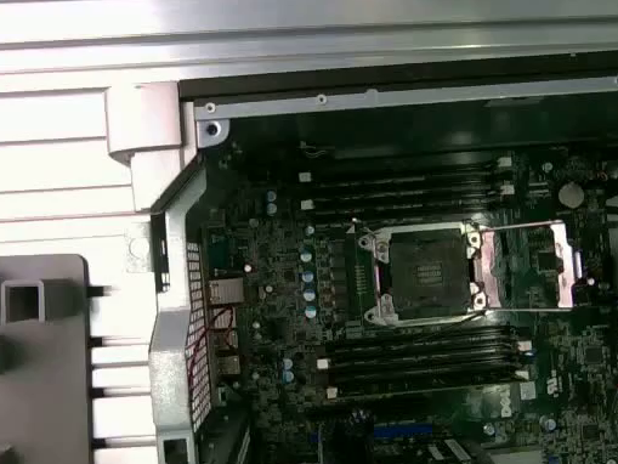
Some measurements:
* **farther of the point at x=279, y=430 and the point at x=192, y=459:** the point at x=279, y=430
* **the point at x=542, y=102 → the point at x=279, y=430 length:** 27.7 cm
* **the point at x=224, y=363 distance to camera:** 34.1 cm
